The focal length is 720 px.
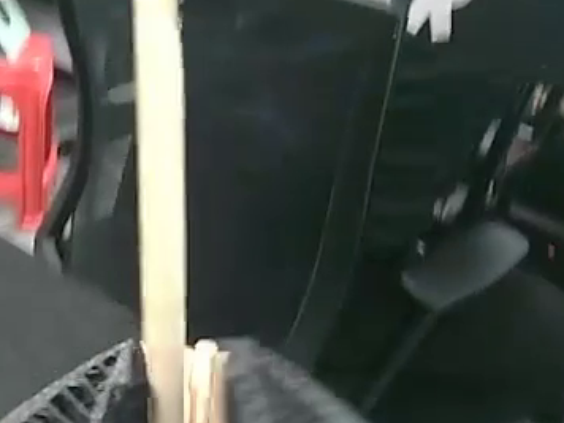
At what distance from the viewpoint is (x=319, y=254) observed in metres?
0.660

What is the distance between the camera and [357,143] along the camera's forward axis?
0.588 metres

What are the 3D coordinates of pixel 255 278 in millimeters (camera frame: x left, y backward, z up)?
(25, -704, -65)

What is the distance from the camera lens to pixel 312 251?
0.662 meters

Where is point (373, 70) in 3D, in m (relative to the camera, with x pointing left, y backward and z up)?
(-0.066, -0.548, 0.104)

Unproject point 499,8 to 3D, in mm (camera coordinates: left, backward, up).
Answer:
(-160, -563, 150)

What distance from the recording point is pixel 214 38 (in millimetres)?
591

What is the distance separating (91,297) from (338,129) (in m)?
0.251

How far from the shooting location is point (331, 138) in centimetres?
59.5

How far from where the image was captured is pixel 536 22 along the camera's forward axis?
0.569 metres

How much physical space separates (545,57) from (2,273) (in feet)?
1.429

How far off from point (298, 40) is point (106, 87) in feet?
0.735

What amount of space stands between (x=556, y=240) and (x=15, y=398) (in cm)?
108.7

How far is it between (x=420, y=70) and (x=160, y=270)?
0.498 meters

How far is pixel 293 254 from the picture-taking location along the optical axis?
67.3cm

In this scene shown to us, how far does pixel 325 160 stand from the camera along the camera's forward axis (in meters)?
0.609

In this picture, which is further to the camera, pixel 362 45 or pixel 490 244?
pixel 490 244

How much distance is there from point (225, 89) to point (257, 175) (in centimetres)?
8.3

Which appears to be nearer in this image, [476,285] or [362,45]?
[362,45]

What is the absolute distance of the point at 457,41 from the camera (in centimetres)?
57.9
